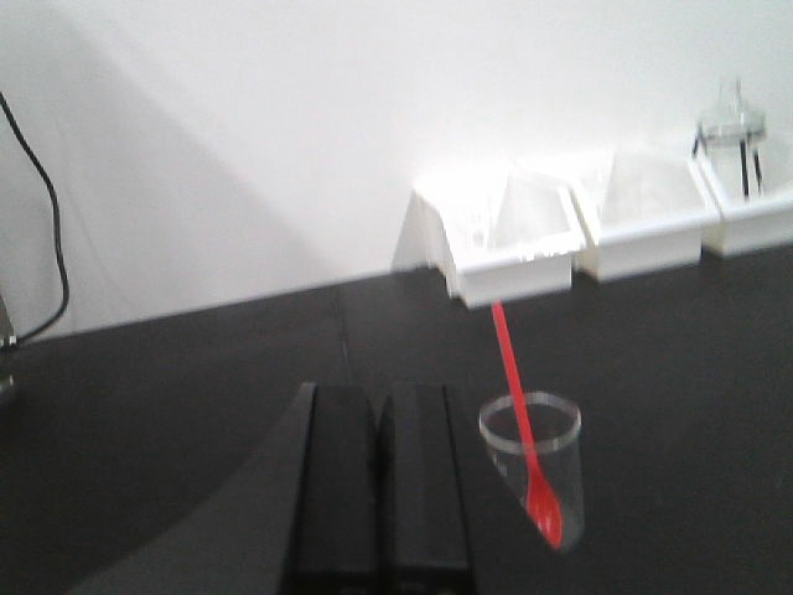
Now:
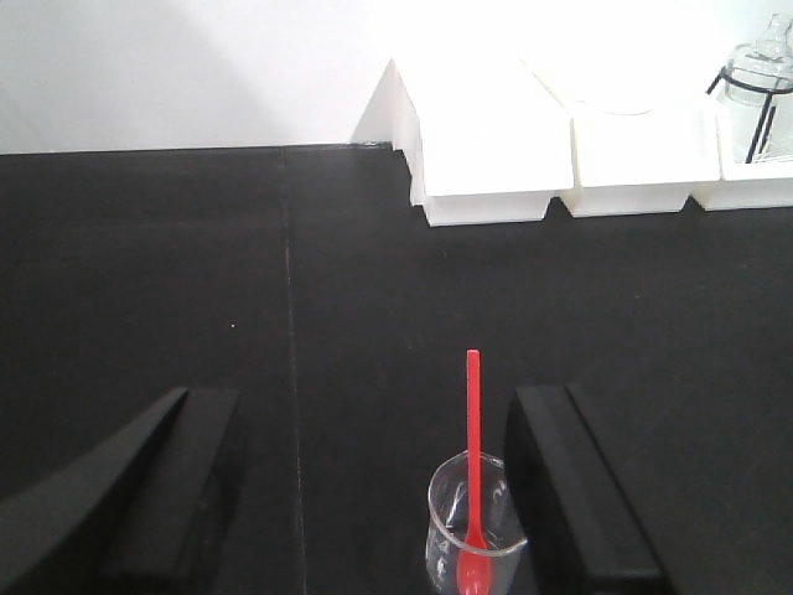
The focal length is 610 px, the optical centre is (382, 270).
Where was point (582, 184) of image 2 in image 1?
[596, 242]
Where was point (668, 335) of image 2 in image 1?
[707, 340]
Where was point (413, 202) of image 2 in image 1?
[450, 295]
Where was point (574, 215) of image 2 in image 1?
[599, 282]
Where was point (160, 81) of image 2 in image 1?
[227, 243]
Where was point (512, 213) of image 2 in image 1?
[541, 284]
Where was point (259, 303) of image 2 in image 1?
[322, 379]
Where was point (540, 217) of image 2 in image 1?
[568, 287]
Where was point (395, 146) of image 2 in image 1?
[430, 264]
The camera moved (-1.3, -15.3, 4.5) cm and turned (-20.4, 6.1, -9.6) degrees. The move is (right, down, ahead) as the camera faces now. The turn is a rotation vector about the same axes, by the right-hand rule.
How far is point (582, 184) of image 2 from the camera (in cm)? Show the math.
In image 1: (596, 242)
Lens distortion: small
Corrected for the turn = (596, 242) rotated by (20.4, -6.1, 9.6) degrees = (558, 50)
Disparity in y = 50 - 184 = -134 px
Pixels from centre = 50 - 270 = -220 px
Depth = (focal length * move down - pixels from centre * move ahead) / disparity = (610 * (-15.3) - (-220) * 4.5) / (-134) = (-9333 - (-990)) / (-134) = -8343 / (-134) = 62.3 cm
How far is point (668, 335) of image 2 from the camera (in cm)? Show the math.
In image 1: (707, 340)
Lens distortion: small
Corrected for the turn = (707, 340) rotated by (20.4, -6.1, 9.6) degrees = (632, 169)
Disparity in y = 169 - 335 = -166 px
Pixels from centre = 169 - 270 = -101 px
Depth = (focal length * move down - pixels from centre * move ahead) / disparity = (610 * (-15.3) - (-101) * 4.5) / (-166) = (-9333 - (-454.5)) / (-166) = -8878.5 / (-166) = 53.5 cm
